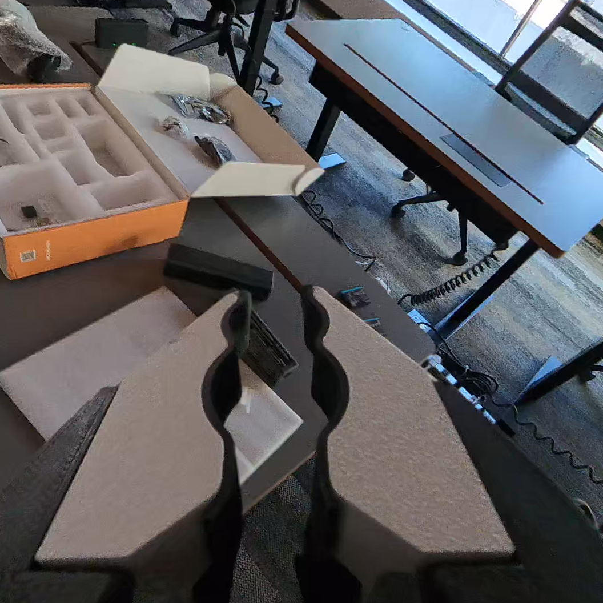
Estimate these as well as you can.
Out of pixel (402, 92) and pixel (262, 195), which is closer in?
pixel (262, 195)
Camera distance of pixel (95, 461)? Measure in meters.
0.075
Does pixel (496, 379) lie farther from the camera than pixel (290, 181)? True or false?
True.
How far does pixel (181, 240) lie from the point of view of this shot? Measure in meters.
0.824
